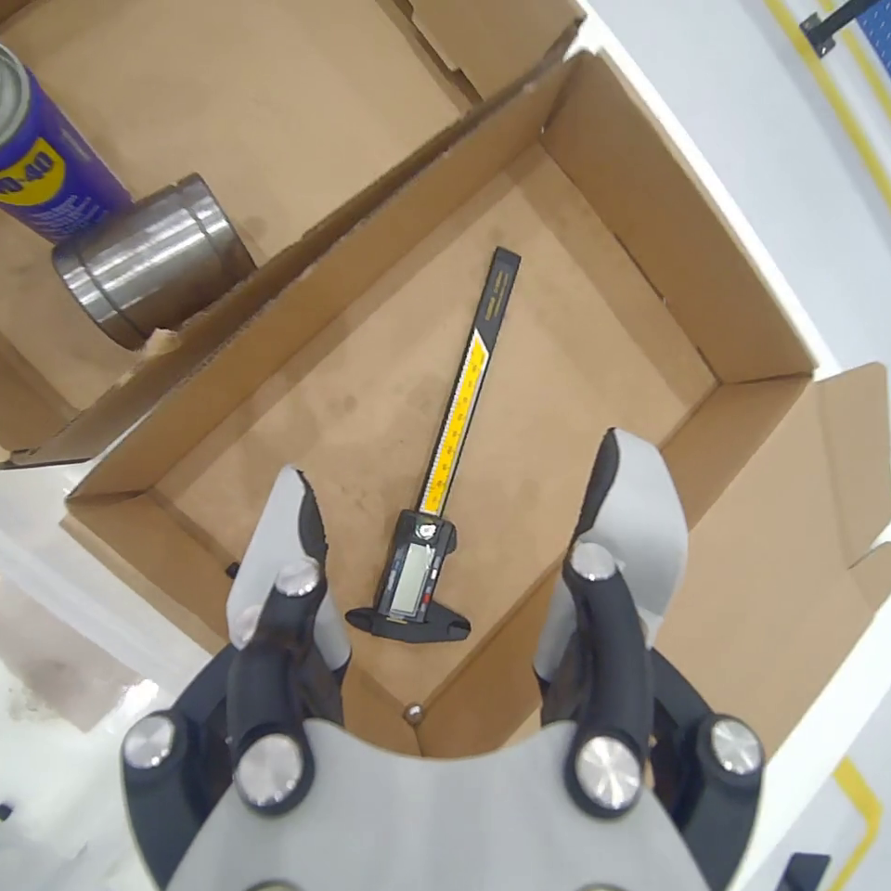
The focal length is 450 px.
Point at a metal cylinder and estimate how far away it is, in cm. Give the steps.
Pixel: (162, 260)
Endpoints: (82, 306), (232, 225)
Span in pixels = sqrt((232 - 82)^2 + (306 - 225)^2) = 170 px
Physical span: about 6.9 cm
Distance from the camera = focal length * physical span / span in pixels = 450 * 6.9 / 170 = 18.3 cm
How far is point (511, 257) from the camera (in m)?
0.257
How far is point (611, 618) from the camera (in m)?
0.076
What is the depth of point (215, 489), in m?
0.231
